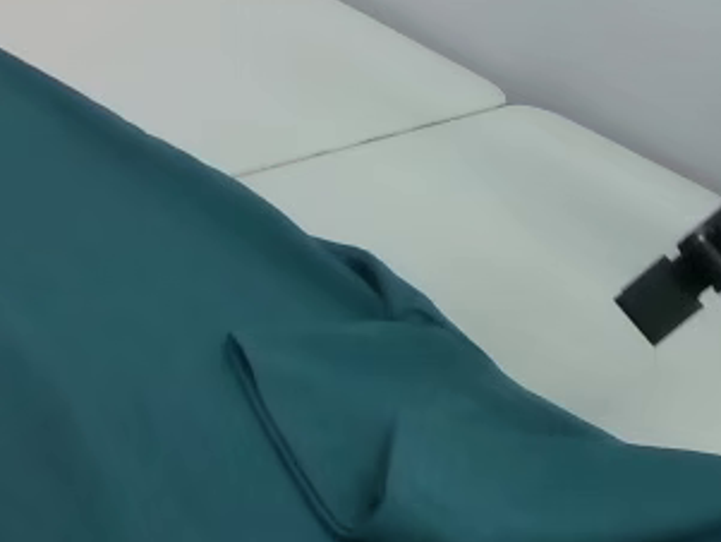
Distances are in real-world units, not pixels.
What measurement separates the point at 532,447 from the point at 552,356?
8.4cm

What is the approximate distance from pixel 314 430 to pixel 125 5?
388mm

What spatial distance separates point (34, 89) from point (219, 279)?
0.503ft

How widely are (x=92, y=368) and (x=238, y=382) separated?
49mm

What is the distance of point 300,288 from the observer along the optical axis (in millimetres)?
549

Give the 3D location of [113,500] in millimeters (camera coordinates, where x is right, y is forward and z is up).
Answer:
(-69, 402, -64)

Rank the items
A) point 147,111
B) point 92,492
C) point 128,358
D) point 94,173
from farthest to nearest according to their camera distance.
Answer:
1. point 147,111
2. point 94,173
3. point 128,358
4. point 92,492

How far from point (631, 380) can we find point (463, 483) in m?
0.138

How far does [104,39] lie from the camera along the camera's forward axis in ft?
2.391

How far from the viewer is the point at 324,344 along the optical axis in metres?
0.515

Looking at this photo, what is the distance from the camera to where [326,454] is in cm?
45.6

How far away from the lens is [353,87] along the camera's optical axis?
0.787 meters

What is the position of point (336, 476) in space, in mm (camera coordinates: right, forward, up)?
(-7, 447, -63)

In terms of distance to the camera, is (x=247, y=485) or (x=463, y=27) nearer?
(x=247, y=485)

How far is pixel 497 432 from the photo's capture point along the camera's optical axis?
0.499 meters

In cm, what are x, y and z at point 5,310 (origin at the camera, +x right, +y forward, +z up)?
(-11.5, 47.2, -1.3)

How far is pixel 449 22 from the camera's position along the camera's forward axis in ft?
2.944

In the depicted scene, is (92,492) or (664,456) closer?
(92,492)

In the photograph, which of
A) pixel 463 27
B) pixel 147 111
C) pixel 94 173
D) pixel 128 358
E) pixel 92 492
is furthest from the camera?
pixel 463 27

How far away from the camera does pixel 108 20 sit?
756 millimetres

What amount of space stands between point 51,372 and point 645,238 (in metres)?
0.365

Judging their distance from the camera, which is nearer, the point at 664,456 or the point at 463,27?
the point at 664,456

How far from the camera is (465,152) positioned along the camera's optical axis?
2.463 feet
